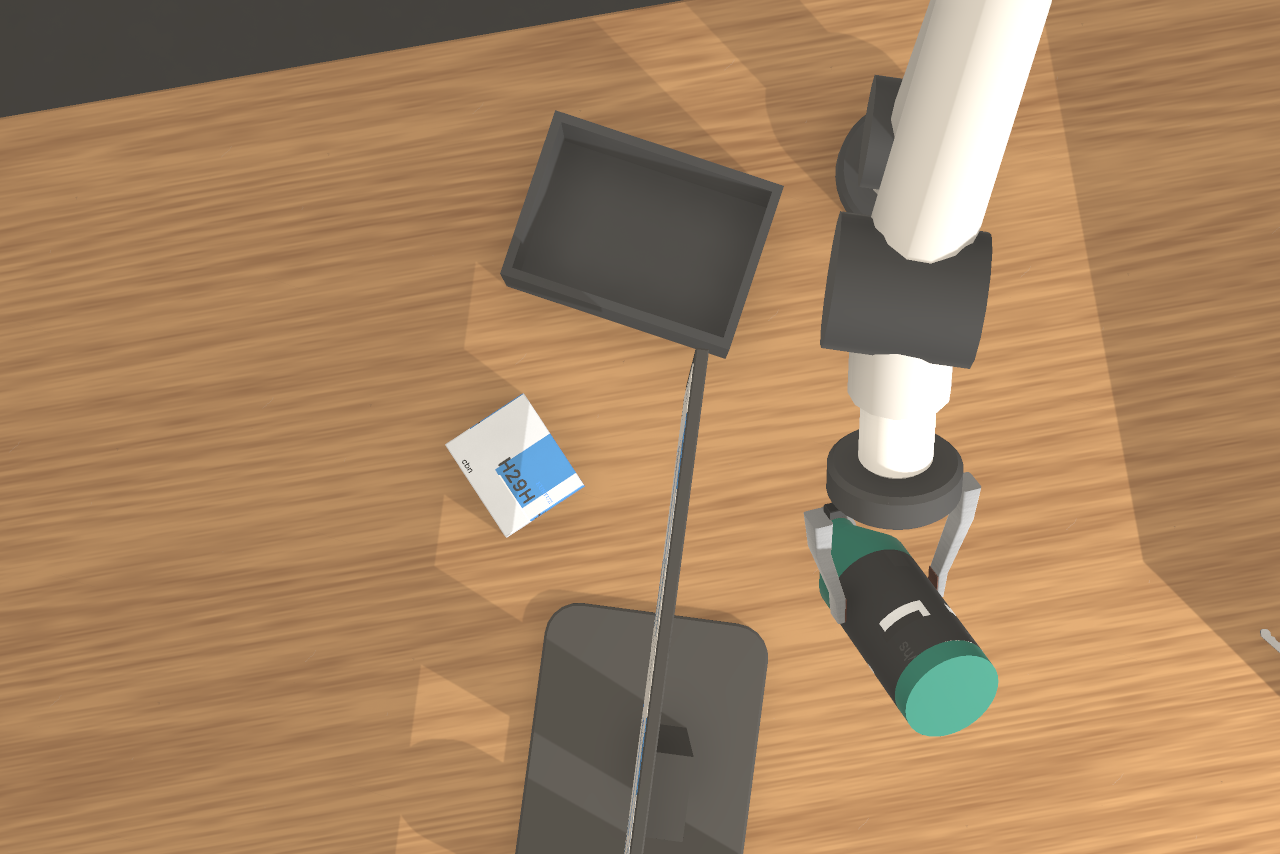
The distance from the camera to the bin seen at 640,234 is 1.9m.
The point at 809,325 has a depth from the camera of 1.9m.
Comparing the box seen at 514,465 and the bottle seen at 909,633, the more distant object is the box.
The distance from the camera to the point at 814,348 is 1.9m.
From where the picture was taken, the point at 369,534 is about 1.9m away.
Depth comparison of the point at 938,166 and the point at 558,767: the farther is the point at 558,767.
